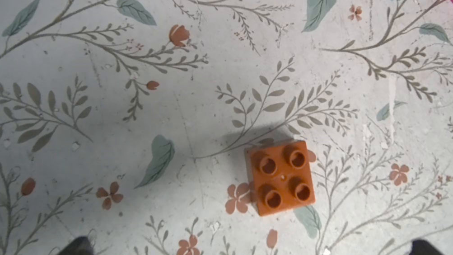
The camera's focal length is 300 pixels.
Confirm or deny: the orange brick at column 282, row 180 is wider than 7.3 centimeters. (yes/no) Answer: no
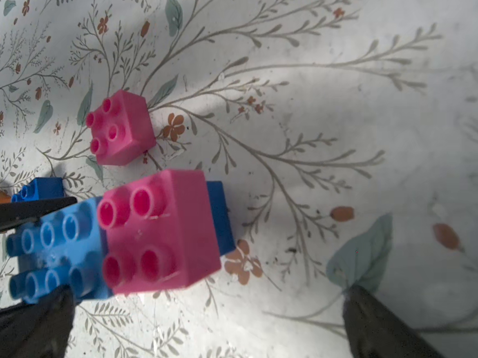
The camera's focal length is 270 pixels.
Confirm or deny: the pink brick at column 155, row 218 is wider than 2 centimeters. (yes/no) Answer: yes
